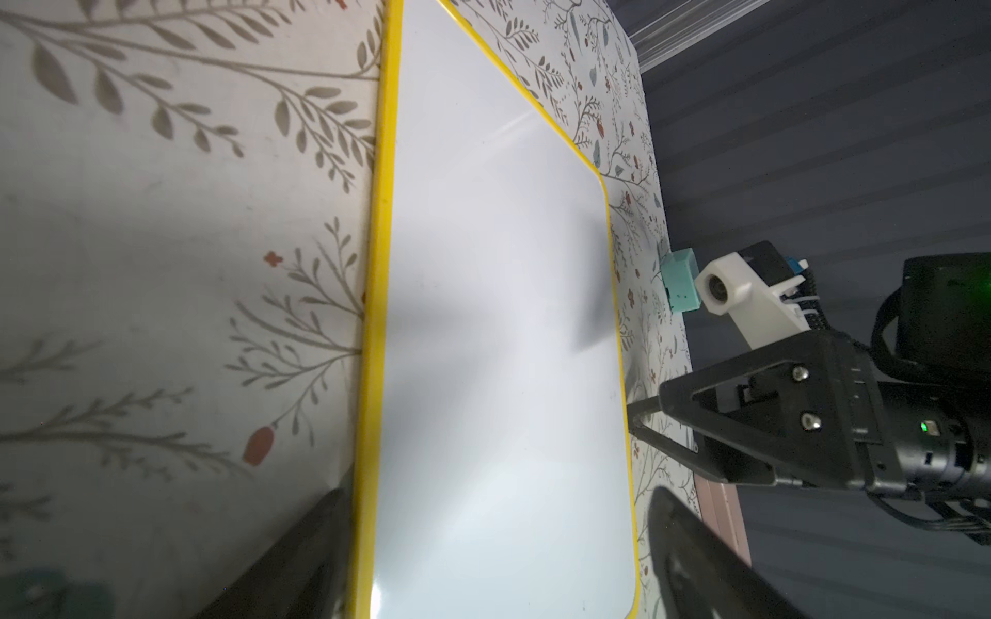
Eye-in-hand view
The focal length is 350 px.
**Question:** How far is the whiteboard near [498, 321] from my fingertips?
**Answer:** about 80 mm

